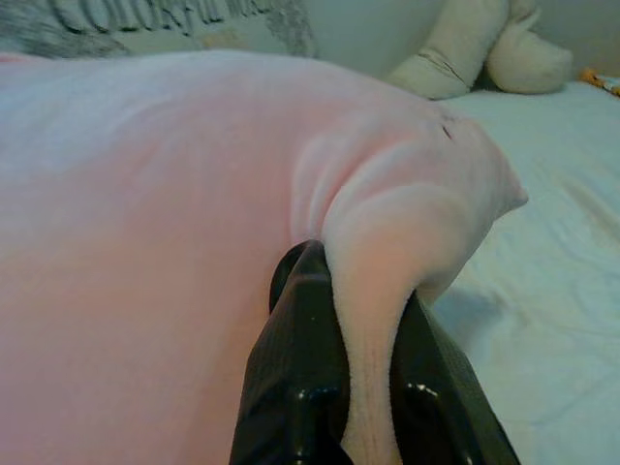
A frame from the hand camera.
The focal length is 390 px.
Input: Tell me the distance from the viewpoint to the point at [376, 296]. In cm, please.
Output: About 6.4 cm
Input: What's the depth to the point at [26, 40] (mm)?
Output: About 442 mm
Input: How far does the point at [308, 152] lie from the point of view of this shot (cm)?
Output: About 12.5 cm
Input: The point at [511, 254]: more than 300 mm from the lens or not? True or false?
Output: True
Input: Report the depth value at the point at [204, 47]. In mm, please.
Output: About 747 mm
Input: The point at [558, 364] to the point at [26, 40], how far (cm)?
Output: About 62.0 cm
